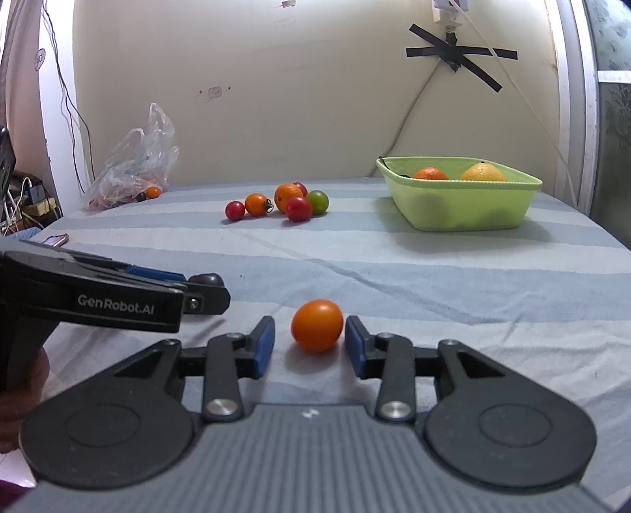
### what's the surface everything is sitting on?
A table covered with a grey and white striped cloth.

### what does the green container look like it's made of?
It looks like it's made of plastic.

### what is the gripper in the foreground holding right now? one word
Nothing

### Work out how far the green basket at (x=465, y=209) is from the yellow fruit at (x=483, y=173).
~5.0 centimetres

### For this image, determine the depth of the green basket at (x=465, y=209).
~24.4 centimetres

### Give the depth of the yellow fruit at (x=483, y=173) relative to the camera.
~25.0 centimetres

